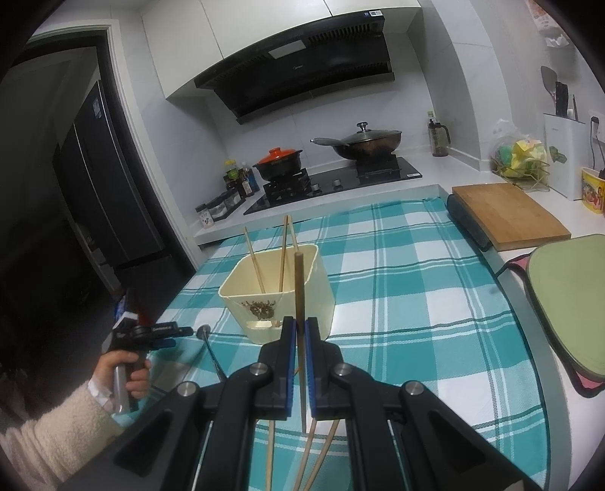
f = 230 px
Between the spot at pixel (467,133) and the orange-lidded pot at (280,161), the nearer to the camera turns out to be the spot at pixel (467,133).
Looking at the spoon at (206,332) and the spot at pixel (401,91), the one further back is the spot at pixel (401,91).
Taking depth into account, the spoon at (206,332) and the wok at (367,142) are 0.822 meters apart.
